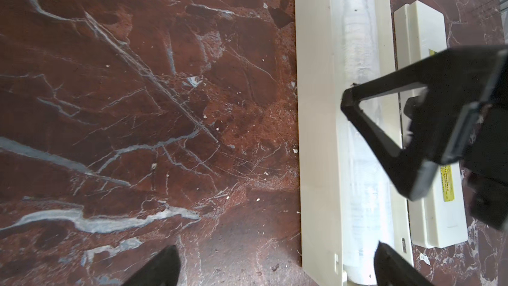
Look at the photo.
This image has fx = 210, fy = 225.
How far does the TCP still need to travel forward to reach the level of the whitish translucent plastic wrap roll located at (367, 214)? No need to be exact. 3 inches
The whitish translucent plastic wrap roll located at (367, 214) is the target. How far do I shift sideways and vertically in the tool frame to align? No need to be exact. 3 inches right and 2 inches down
